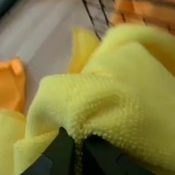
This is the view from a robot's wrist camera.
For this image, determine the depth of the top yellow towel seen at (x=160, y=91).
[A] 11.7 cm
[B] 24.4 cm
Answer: [A] 11.7 cm
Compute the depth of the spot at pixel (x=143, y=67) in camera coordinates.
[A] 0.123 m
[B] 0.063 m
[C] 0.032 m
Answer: [A] 0.123 m
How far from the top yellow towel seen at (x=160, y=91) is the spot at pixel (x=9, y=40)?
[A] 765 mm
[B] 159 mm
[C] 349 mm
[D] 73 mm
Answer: [C] 349 mm
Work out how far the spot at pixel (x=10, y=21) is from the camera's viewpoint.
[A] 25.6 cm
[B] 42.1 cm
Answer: [B] 42.1 cm
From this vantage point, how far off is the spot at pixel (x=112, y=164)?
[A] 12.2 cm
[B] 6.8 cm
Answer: [B] 6.8 cm
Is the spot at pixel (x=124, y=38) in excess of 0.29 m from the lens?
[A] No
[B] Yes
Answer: [A] No
